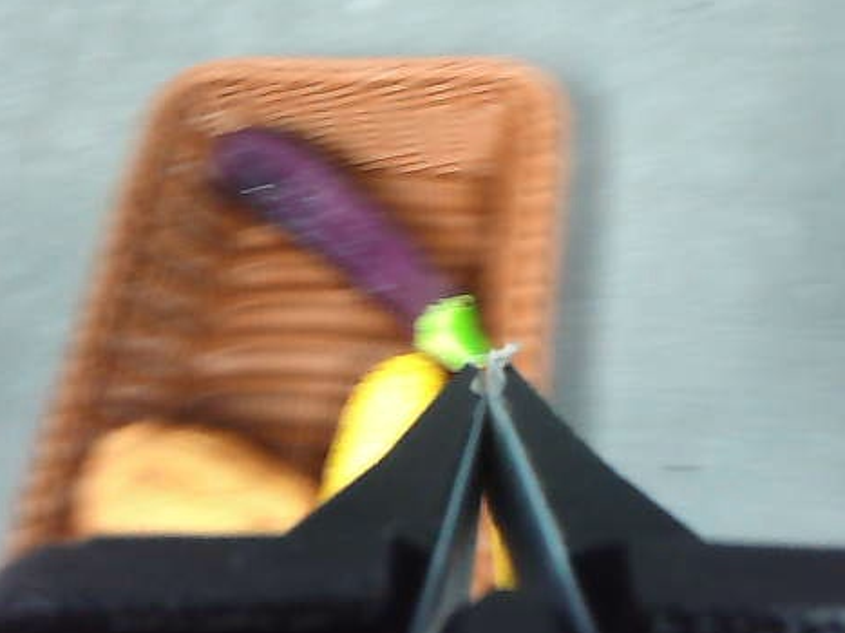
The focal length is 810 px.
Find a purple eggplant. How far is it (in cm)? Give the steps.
Position in the image: (263, 167)
Opposite edges: (311, 248), (357, 188)
Apparent size = sqrt((357 - 311)^2 + (248 - 188)^2) = 76 px
Physical size: about 3.5 cm
Depth = focal length * physical size / apparent size = 810 * 3.5 / 76 = 37.3 cm
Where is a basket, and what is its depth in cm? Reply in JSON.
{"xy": [216, 324], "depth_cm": 39.3}
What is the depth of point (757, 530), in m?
0.34
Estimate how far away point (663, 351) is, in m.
0.38
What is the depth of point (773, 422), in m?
0.36
